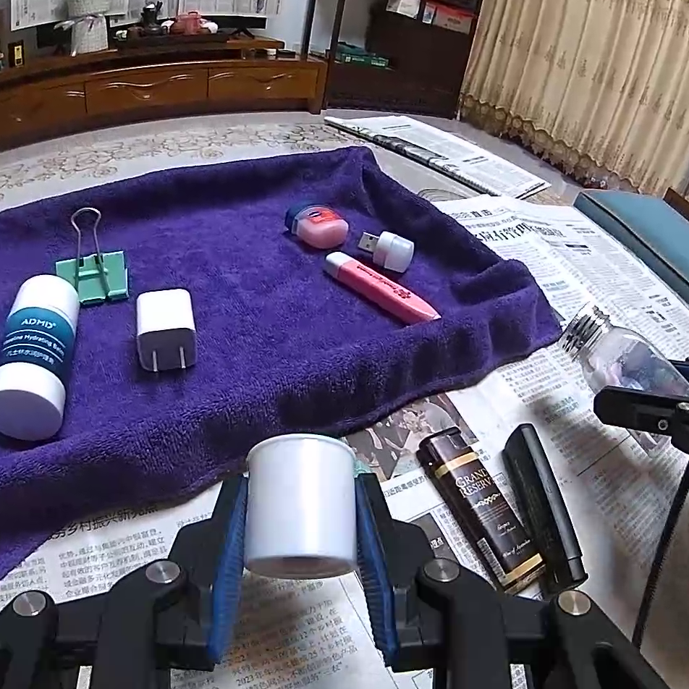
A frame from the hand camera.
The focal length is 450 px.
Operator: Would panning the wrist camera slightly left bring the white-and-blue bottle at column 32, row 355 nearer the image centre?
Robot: yes
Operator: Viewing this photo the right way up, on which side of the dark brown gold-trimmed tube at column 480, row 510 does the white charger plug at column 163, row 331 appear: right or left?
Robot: left
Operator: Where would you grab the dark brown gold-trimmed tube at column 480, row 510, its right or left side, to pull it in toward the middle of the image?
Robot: left
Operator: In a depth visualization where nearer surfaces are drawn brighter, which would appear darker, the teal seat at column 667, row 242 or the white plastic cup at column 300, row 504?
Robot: the teal seat
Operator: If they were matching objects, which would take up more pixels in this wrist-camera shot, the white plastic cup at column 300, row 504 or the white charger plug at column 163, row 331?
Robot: the white plastic cup
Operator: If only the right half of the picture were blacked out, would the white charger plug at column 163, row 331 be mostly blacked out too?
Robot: no
